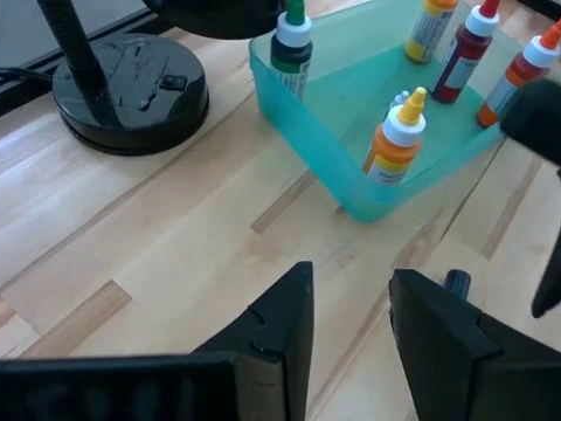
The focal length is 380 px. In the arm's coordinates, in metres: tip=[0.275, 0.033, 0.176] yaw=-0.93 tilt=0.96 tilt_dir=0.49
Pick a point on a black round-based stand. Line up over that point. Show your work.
Black round-based stand: at (133, 110)
Spot straight below the gripper: (281, 386)
Gap right in the image ≈ -0.140 m
Gap up in the image ≈ 0.199 m
Image right, in the arm's axes = (cos(yaw), sin(yaw)) = (cos(-0.93), sin(-0.93)) = (0.598, -0.802)
Image up, in the arm's axes = (-sin(yaw), cos(yaw)) = (0.802, 0.598)
Move = gap right × image right + gap up × image up = -0.140 × (0.598, -0.802) + 0.199 × (0.802, 0.598) = (0.076, 0.231) m
Goal = tip + move = (0.275, 0.033) + (0.076, 0.231) = (0.351, 0.264) m
Length of the move = √(0.076² + 0.231²) = 0.243 m
Lined up before the move (within 0.02 m)? 0.243 ≥ 0.02, so no
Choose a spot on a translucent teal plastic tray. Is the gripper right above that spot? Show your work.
Translucent teal plastic tray: at (361, 71)
Spot straight below the gripper: (281, 386)
Gap right in the image ≈ 0.065 m
Gap up in the image ≈ 0.321 m
Image right, in the arm's axes = (cos(yaw), sin(yaw)) = (cos(-0.93), sin(-0.93)) = (0.598, -0.802)
Image up, in the arm's axes = (-sin(yaw), cos(yaw)) = (0.802, 0.598)
Move = gap right × image right + gap up × image up = 0.065 × (0.598, -0.802) + 0.321 × (0.802, 0.598) = (0.296, 0.140) m
Goal = tip + move = (0.275, 0.033) + (0.296, 0.140) = (0.571, 0.173) m
Length of the move = √(0.296² + 0.140²) = 0.327 m
Lined up (within 0.02 m)? 0.327 ≥ 0.02, so no
